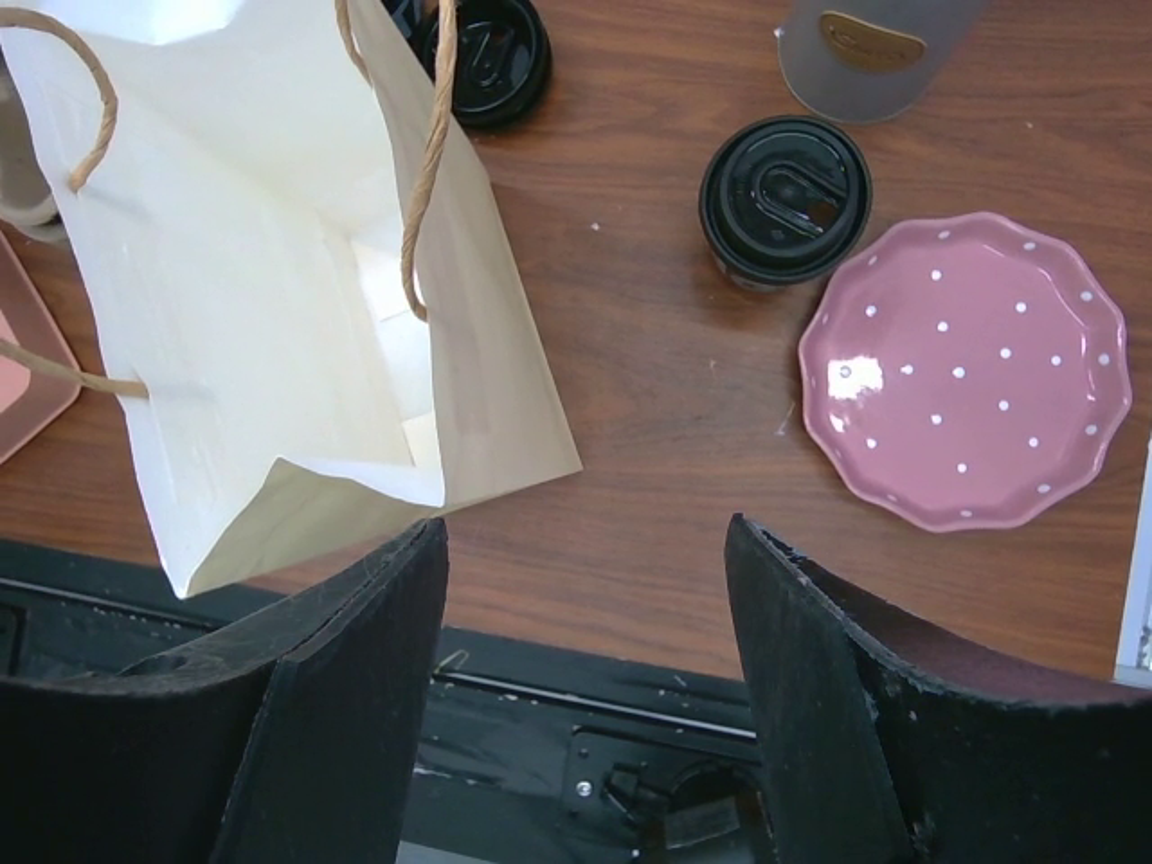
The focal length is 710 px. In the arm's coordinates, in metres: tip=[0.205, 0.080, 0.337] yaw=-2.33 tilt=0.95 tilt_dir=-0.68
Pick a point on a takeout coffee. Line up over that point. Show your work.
Takeout coffee: pixel (783, 202)
Going straight down, the gripper lands at: (641, 502)
Offset right in the image: about 0.079 m
Offset up in the image: about 0.158 m
Image right, in the arm's axes = (cos(yaw), sin(yaw)) = (cos(-2.33), sin(-2.33)) = (-0.688, -0.725)
Image up, in the arm's axes = (-sin(yaw), cos(yaw)) = (0.725, -0.688)
Move = offset right * image right + offset up * image up = 0.079 * (-0.688, -0.725) + 0.158 * (0.725, -0.688) = (0.060, -0.166) m
New position = tip + move = (0.205, 0.080) + (0.060, -0.166) = (0.265, -0.086) m
Distance to move = sqrt(0.060^2 + (-0.166)^2) = 0.177 m
Lined up before moving (within 0.02 m)? 0.177 >= 0.02, so no
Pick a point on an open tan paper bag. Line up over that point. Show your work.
Open tan paper bag: pixel (272, 305)
Going straight down, the gripper lands at: (641, 502)
Offset right in the image: about -0.174 m
Offset up in the image: about 0.099 m
Image right, in the arm's axes = (cos(yaw), sin(yaw)) = (cos(-2.33), sin(-2.33)) = (-0.688, -0.725)
Image up, in the arm's axes = (-sin(yaw), cos(yaw)) = (0.725, -0.688)
Move = offset right * image right + offset up * image up = -0.174 * (-0.688, -0.725) + 0.099 * (0.725, -0.688) = (0.191, 0.058) m
New position = tip + move = (0.205, 0.080) + (0.191, 0.058) = (0.396, 0.138) m
Distance to move = sqrt(0.191^2 + 0.058^2) = 0.200 m
Lined up before moving (within 0.02 m)? 0.200 >= 0.02, so no
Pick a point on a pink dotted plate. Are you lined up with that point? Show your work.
Pink dotted plate: pixel (972, 369)
Going straight down, the gripper lands at: (641, 502)
Offset right in the image: about 0.212 m
Offset up in the image: about 0.085 m
Image right, in the arm's axes = (cos(yaw), sin(yaw)) = (cos(-2.33), sin(-2.33)) = (-0.688, -0.725)
Image up, in the arm's axes = (-sin(yaw), cos(yaw)) = (0.725, -0.688)
Move = offset right * image right + offset up * image up = 0.212 * (-0.688, -0.725) + 0.085 * (0.725, -0.688) = (-0.084, -0.212) m
New position = tip + move = (0.205, 0.080) + (-0.084, -0.212) = (0.121, -0.132) m
Distance to move = sqrt((-0.084)^2 + (-0.212)^2) = 0.228 m
Lined up (within 0.02 m)? 0.228 >= 0.02, so no
